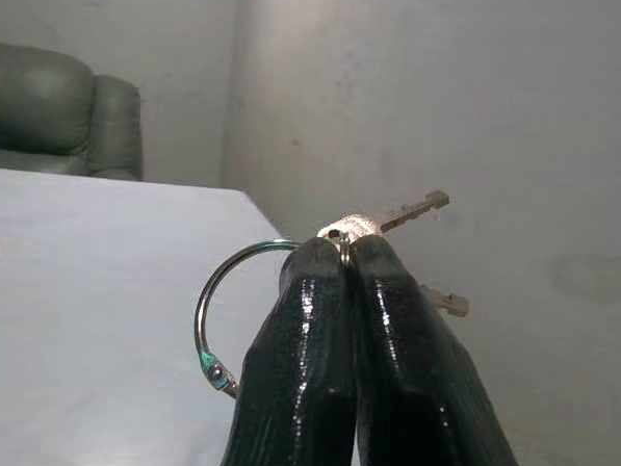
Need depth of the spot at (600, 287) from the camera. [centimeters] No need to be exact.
35 cm
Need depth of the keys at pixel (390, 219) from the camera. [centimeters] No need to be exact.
13 cm
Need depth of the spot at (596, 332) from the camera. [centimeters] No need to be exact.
36 cm
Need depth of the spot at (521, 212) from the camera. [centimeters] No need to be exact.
43 cm
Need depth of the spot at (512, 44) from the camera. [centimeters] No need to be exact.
46 cm
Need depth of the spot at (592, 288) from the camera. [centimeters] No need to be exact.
36 cm
